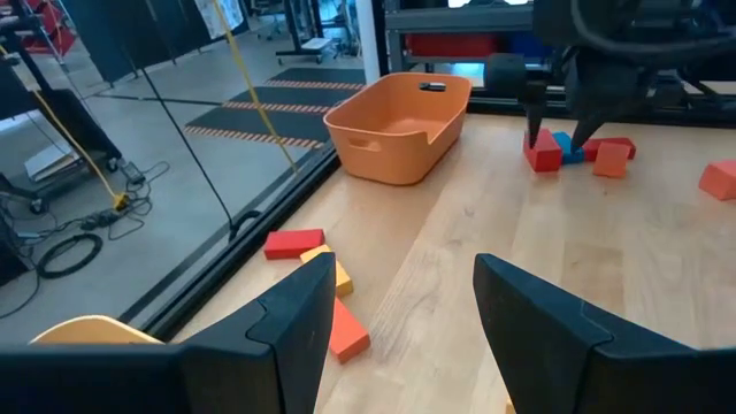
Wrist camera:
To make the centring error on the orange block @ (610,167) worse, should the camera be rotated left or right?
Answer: left
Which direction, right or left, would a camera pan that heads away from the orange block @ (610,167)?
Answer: left
